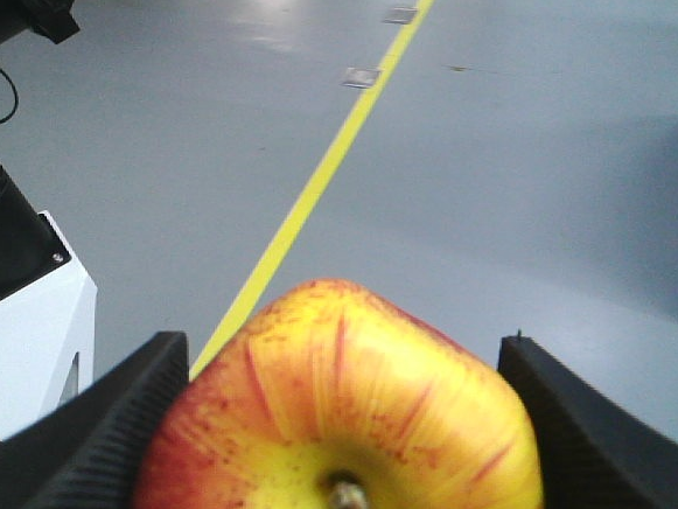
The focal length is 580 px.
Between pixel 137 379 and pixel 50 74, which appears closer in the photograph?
pixel 137 379

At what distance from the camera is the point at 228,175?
1.803m

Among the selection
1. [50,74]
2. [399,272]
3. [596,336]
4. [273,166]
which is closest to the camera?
[596,336]

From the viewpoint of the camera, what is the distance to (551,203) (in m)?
1.564

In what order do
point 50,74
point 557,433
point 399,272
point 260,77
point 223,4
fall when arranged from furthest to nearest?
point 223,4, point 50,74, point 260,77, point 399,272, point 557,433

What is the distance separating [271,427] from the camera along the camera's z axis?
0.297ft

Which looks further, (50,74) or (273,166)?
(50,74)

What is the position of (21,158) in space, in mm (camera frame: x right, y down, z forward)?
(-1086, -331, 1994)

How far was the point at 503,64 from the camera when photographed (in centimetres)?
201.8

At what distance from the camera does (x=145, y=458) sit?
9.2cm

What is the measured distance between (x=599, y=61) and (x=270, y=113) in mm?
1149

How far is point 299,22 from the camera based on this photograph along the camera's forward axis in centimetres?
239.2

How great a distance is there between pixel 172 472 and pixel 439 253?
143.8 cm

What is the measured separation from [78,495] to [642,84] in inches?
83.72

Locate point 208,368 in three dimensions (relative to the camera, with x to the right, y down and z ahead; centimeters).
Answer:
(-2.2, 1.9, 9.8)

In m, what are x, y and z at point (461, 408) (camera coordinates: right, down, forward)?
(0.019, 0.024, 0.091)

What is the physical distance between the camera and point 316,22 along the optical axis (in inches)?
93.50

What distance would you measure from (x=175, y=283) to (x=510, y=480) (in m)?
1.528

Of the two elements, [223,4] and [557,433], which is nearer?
[557,433]

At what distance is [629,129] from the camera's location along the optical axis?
171.9cm

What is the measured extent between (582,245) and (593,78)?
75.4 centimetres

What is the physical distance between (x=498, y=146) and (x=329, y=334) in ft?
5.745

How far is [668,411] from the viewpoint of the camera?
1163 millimetres
